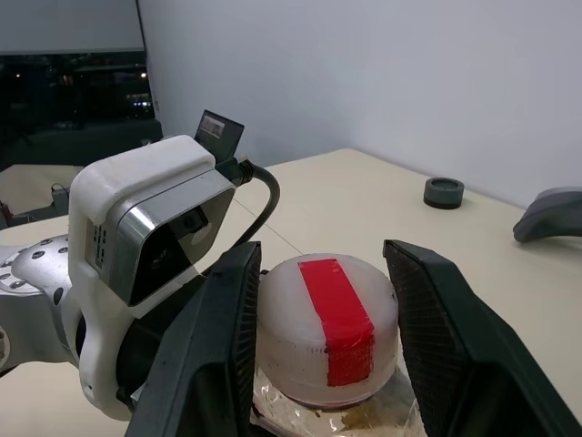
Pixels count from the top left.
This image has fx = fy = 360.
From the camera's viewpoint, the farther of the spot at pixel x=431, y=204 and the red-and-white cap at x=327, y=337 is the spot at pixel x=431, y=204.
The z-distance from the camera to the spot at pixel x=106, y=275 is 4.3 inches.
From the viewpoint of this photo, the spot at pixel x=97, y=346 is 5.1 inches away.
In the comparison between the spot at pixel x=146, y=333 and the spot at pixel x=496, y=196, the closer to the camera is the spot at pixel x=146, y=333.
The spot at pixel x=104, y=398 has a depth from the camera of 5.4 inches.
